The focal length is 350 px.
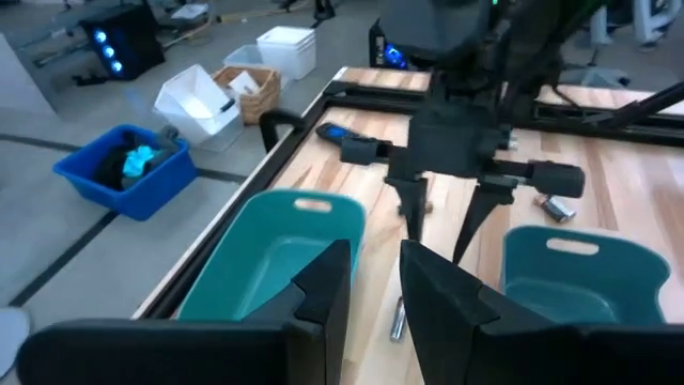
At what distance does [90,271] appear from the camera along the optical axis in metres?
1.596

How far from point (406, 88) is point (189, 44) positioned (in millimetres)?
3762

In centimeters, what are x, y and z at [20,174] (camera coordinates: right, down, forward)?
(-212.3, -13.7, 224.2)

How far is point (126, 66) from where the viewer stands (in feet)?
10.236

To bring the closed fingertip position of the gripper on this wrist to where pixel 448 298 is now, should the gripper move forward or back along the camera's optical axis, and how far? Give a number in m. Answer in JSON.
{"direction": "back", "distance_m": 0.042}

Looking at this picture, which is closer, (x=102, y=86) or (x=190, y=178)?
(x=190, y=178)

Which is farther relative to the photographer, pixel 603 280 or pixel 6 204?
pixel 6 204

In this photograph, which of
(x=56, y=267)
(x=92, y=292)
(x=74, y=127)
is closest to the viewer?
(x=92, y=292)

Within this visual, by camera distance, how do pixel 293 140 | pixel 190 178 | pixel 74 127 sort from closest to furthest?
pixel 293 140 < pixel 190 178 < pixel 74 127

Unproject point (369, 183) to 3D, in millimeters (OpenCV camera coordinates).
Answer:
(38, -20, 546)

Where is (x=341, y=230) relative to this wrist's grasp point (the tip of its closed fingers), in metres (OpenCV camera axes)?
(-0.015, 0.024, 0.327)

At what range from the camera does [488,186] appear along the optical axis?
263 millimetres

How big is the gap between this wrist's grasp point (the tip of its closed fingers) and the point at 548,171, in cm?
18.9

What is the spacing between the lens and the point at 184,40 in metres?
3.838

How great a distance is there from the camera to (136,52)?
10.236 ft

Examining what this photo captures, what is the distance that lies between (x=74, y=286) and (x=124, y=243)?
26.7 cm

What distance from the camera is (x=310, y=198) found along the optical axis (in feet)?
1.389

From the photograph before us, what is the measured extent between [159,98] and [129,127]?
0.856ft

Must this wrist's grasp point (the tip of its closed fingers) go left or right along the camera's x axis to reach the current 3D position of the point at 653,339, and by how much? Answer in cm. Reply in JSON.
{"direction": "right", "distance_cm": 2.1}

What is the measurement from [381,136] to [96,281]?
1.581 metres

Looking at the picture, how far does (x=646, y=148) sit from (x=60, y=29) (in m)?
3.793

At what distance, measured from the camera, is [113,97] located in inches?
115.71

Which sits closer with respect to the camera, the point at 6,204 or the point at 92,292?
the point at 92,292

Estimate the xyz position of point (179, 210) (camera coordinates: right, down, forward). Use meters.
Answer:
(-0.893, 0.076, 1.851)

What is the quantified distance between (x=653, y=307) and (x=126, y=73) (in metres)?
3.861

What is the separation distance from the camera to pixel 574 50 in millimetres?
2210

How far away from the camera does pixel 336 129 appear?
630 mm
